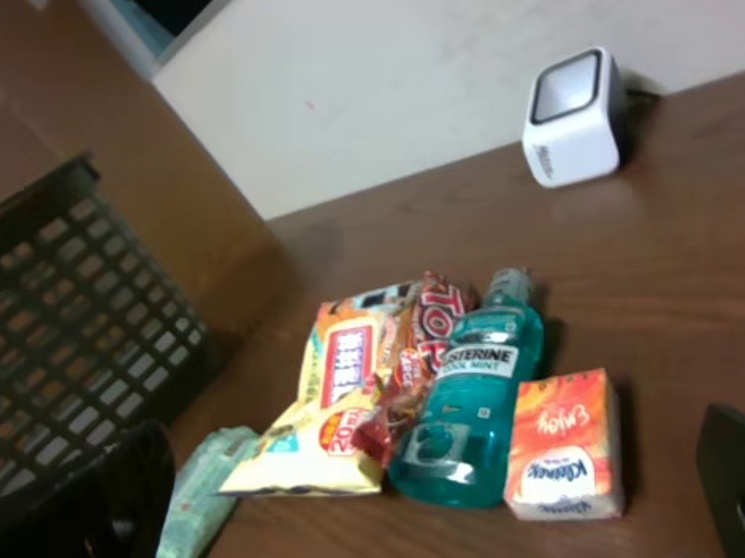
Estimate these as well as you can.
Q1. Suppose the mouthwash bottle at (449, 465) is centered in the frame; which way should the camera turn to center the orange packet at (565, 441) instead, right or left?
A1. right

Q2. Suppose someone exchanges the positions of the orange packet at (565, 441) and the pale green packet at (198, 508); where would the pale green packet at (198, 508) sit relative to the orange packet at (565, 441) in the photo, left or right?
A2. right

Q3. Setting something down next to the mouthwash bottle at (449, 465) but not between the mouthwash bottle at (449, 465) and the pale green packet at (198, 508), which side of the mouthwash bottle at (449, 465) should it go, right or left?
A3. right

